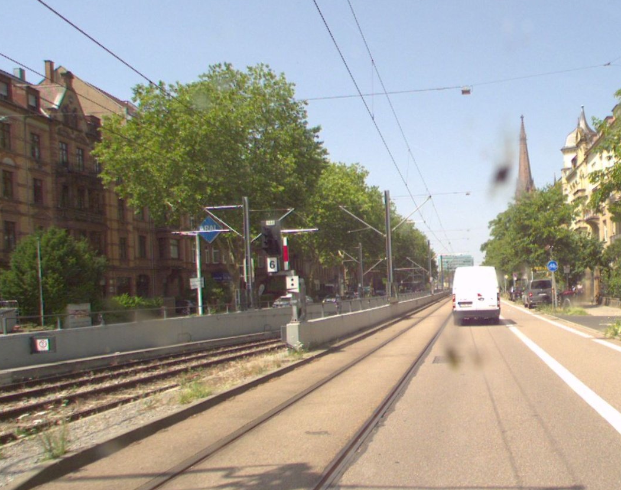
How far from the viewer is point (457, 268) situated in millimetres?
22974

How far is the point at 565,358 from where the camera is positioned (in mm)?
11123

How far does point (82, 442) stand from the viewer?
6.30 metres

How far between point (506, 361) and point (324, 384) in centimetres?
403

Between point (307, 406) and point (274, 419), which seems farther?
point (307, 406)

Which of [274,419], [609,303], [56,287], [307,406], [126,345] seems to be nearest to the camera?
[274,419]

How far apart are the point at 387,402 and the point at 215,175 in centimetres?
4252

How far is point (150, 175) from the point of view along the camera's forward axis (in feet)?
174

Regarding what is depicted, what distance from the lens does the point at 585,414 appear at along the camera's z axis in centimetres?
617

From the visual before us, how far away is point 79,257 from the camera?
144ft

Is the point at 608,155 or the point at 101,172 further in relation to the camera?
the point at 101,172

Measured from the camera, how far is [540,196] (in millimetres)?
31796

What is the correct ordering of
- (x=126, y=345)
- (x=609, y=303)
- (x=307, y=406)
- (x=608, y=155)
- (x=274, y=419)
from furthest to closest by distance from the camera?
(x=609, y=303), (x=126, y=345), (x=608, y=155), (x=307, y=406), (x=274, y=419)

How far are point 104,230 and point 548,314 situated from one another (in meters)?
41.9

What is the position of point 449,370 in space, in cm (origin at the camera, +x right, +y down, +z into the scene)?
(262, 233, 1038)

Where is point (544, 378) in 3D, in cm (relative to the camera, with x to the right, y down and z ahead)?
(388, 220, 880)

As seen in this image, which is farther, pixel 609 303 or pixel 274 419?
pixel 609 303

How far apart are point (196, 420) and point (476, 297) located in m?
17.0

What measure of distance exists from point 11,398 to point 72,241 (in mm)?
32015

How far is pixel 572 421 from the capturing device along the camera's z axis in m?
5.83

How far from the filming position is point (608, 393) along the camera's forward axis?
7214 mm

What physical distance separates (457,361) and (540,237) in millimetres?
22708

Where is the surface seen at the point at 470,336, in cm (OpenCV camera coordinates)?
(516, 290, 1764)
